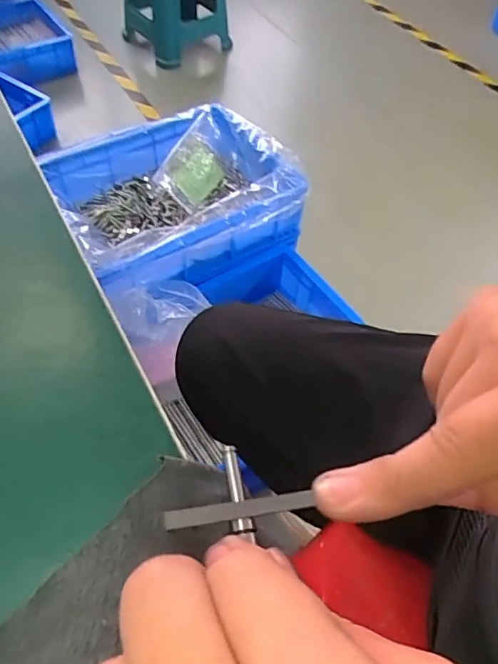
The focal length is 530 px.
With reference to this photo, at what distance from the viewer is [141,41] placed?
1.49m

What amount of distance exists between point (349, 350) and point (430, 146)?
4.639ft

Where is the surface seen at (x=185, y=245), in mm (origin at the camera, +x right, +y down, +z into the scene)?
(-96, -129, 793)

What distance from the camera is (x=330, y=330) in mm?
454

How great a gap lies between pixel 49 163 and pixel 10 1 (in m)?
0.93

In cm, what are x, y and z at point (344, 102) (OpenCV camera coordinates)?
(30.6, -73.1, 168.4)

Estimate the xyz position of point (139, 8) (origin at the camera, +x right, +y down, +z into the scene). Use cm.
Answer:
(-29.0, -85.7, 140.0)

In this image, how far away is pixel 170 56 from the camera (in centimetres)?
149.8

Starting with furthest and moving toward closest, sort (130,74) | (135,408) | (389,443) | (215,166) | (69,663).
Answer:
(130,74), (215,166), (135,408), (389,443), (69,663)

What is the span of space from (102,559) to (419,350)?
348 millimetres

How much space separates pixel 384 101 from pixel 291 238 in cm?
95.1

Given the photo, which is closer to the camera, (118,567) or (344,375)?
(118,567)

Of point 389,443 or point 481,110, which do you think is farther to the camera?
point 481,110

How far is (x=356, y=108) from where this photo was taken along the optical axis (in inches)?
65.51

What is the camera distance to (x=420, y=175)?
166.6cm

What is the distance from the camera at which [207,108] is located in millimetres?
975

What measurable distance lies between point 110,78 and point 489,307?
4.902 feet

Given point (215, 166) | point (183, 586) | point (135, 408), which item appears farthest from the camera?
point (215, 166)

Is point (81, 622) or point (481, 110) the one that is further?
point (481, 110)

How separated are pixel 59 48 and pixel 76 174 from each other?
2.067ft

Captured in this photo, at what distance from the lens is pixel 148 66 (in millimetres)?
1501

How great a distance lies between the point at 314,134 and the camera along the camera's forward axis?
175.2cm

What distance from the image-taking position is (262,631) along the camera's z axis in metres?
0.10
